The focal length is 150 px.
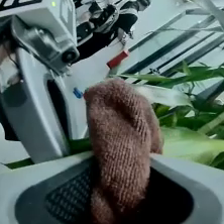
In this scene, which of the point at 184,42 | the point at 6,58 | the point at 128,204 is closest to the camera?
the point at 128,204

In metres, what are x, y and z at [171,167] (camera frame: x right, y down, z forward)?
(0.032, 0.032, 0.083)

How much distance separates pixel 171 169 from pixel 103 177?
0.04 meters

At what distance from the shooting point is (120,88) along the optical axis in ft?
0.32

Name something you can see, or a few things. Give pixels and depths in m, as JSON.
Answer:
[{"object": "brown knitted cloth", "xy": [121, 137], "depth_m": 0.087}]

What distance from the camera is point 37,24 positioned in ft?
0.37

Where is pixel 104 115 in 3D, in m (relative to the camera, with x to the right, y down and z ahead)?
(-0.005, 0.002, 0.098)

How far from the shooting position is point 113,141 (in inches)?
3.38

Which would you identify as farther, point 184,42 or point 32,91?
point 184,42

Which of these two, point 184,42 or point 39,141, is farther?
point 184,42

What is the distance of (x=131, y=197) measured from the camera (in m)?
0.08

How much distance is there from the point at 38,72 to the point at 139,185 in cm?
11.5

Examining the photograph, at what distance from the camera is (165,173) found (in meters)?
0.08

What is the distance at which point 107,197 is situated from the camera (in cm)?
8.8

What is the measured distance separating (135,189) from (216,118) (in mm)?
201

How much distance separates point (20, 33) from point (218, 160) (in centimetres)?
26.8

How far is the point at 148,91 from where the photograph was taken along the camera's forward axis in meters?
0.21

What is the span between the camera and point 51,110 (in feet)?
0.40
